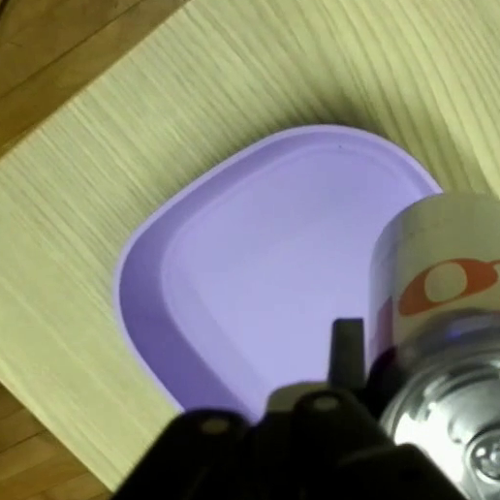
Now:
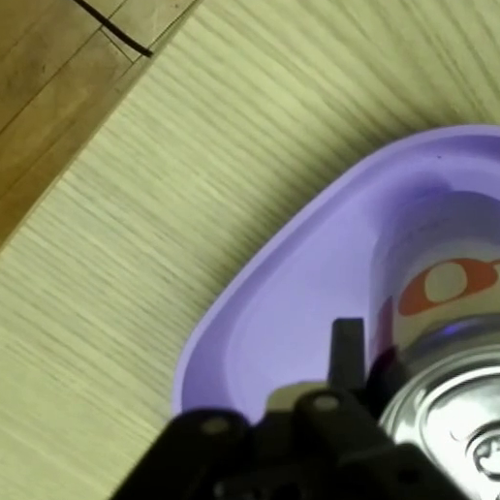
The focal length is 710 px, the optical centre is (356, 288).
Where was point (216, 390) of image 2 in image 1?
[152, 281]
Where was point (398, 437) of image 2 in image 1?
moved
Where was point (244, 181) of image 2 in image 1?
[200, 133]
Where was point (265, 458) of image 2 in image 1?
on the gripper
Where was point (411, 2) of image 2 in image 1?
[338, 31]
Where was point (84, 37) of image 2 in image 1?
out of view
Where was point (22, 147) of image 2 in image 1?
[84, 69]
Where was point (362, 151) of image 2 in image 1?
[287, 130]
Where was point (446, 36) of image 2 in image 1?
[359, 61]
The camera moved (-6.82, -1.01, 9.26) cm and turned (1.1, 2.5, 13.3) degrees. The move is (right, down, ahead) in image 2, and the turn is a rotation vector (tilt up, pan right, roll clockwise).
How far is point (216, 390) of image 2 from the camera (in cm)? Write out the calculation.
Same point in image 1: (152, 281)
Lens distortion: small
Without the rotation = (152, 281) rotated by (-1.1, -2.5, -13.3) degrees = (124, 346)
Disparity in x = 124 - 216 = -92 px
Pixels from centre = 124 - 356 = -232 px
Depth = (focal length · move right - pixels from centre · move ahead) / disparity = (710 · (-6.82) - (-232) · 9.26) / (-92) = (-4842.2 - (-2148.32)) / (-92) = -2693.88 / (-92) = 29.3 cm
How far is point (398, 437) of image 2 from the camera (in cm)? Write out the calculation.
Same point in image 1: it moved, so can't triangulate
Depth by eye ≈ 14.6 cm
